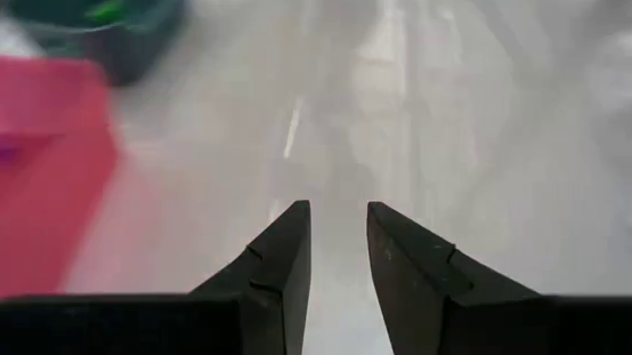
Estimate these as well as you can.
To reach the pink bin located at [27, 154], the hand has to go left.
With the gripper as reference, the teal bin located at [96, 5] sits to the left.
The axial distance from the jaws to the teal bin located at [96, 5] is 28.5 centimetres.
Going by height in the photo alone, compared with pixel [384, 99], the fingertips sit lower.
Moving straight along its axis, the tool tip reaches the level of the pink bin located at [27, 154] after 14.4 centimetres.
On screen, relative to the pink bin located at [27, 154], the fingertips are lower.
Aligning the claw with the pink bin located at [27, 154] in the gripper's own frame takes 20.7 centimetres left and 3.4 centimetres down.
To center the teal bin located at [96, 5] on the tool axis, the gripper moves 21.5 centimetres left and 6.9 centimetres up.
